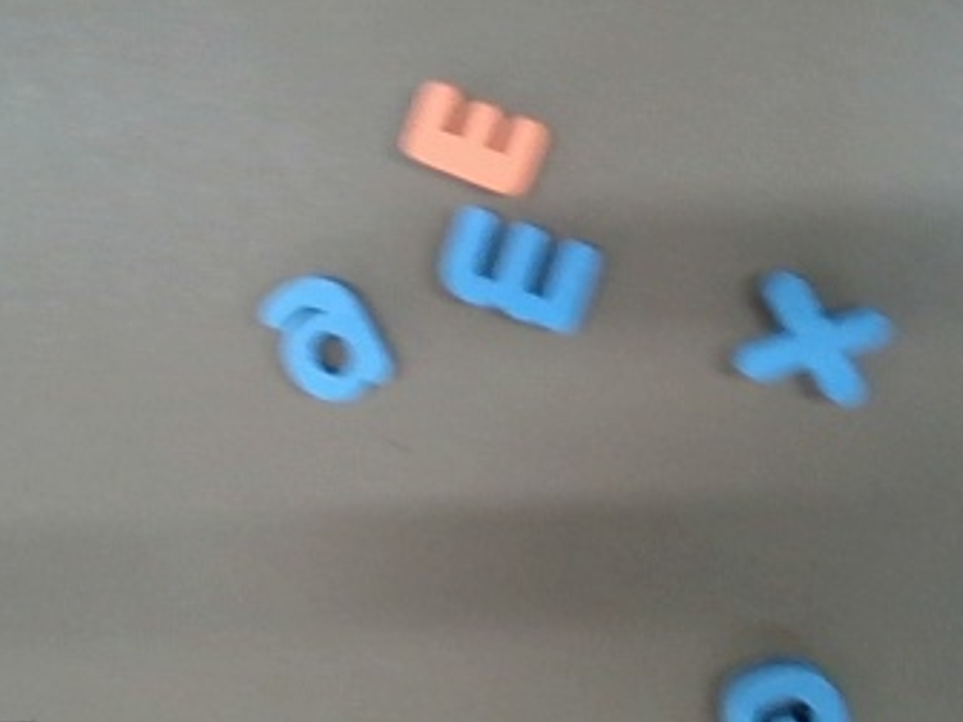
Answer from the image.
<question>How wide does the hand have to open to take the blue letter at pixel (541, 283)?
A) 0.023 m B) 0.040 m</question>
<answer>A</answer>
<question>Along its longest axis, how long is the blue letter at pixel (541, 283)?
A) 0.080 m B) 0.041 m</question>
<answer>B</answer>
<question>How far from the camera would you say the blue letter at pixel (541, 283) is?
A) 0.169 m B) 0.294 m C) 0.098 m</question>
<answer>B</answer>
